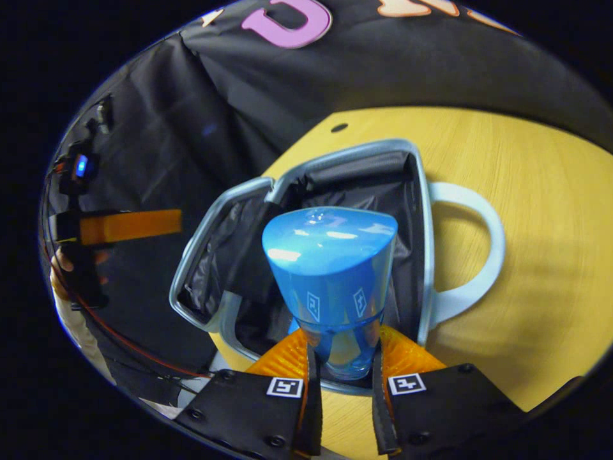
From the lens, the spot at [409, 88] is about 0.36 metres away.
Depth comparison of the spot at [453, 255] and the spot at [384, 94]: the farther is the spot at [384, 94].
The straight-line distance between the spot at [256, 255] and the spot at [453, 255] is 0.24 metres.
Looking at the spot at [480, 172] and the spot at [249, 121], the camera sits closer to the spot at [480, 172].
